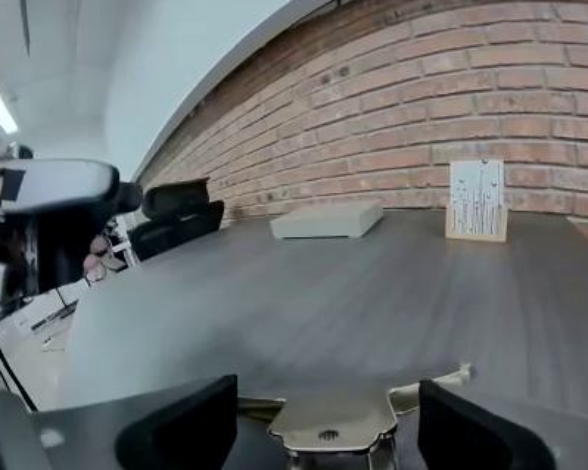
please estimate depth for the surface at x=494, y=369
(in millimeters)
Answer: Around 98 mm.
Find the depth of the matte dark grey wood-grain table at x=444, y=302. (in millimeters)
Answer: Around 184 mm.
From where the camera sits, does the surface at x=232, y=348 lie nearer than the surface at x=159, y=329?
Answer: Yes.
what is the distance from camera to the surface at x=338, y=137 minus the distance to the surface at x=410, y=335
(in millimeters)
Answer: Around 545 mm.
What's the distance between the matte dark grey wood-grain table at x=444, y=302 and the surface at x=509, y=339, in millimeters?
Answer: Around 73 mm.
camera distance: the surface at x=385, y=242 less than the surface at x=509, y=339?
Answer: No.
